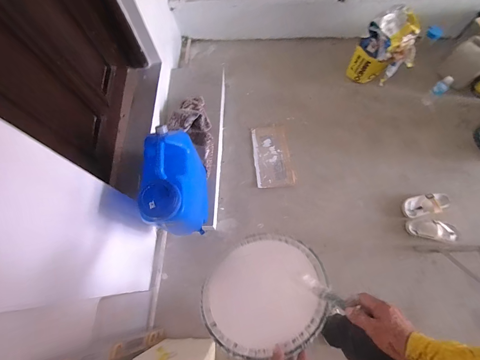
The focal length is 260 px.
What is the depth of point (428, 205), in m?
1.264
